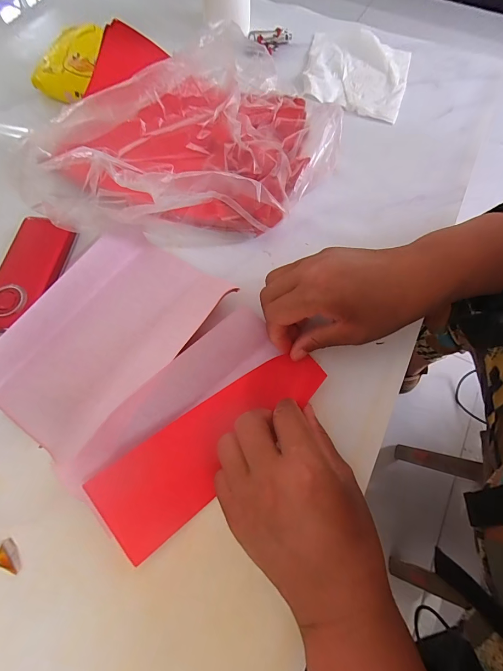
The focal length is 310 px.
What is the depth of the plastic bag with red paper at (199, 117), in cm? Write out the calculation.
Edge pixels: (21, 181), (340, 111)
Physical size ≈ 32.5 cm
Apparent size = √((340 − 21)² + (181 − 111)²) = 327 px
Distance = focal length × physical size / apparent size = 310 × 32.5 / 327 = 30.8 cm
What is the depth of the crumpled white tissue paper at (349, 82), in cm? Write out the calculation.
Edge pixels: (306, 57), (406, 86)
Physical size ≈ 13.2 cm
Apparent size = √((406 − 306)² + (86 − 57)²) = 104 px
Distance = focal length × physical size / apparent size = 310 × 13.2 / 104 = 39.3 cm
